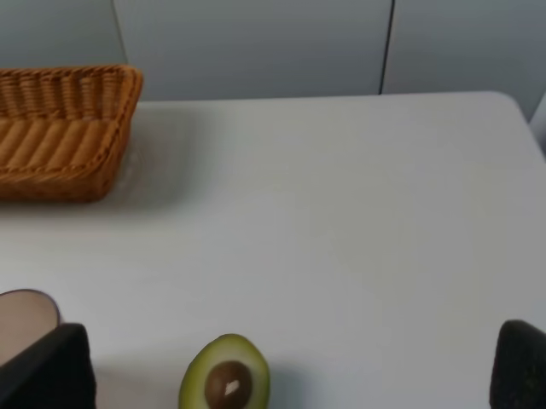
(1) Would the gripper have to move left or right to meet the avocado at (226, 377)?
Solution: Left.
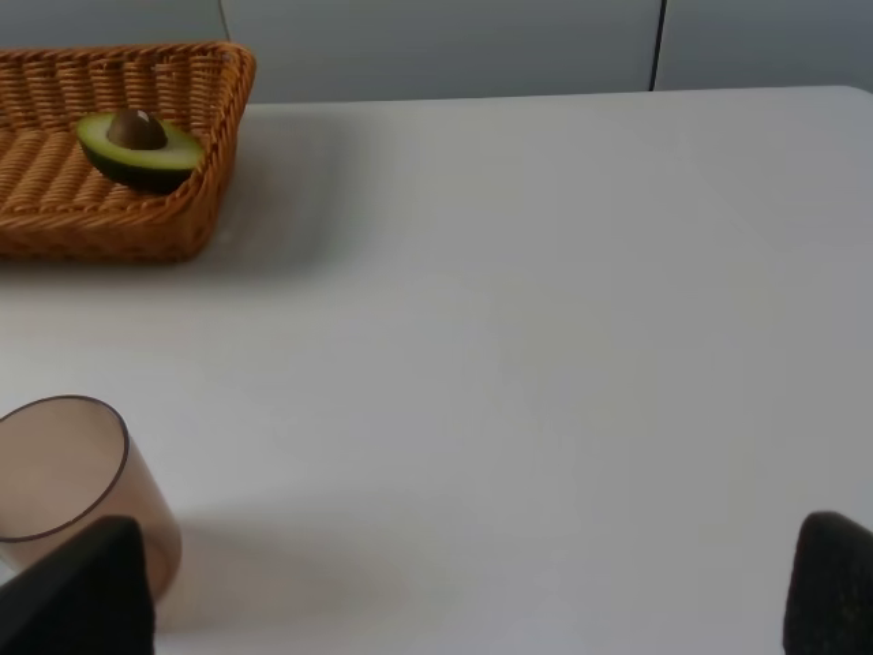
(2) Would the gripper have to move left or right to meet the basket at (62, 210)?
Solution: Left.
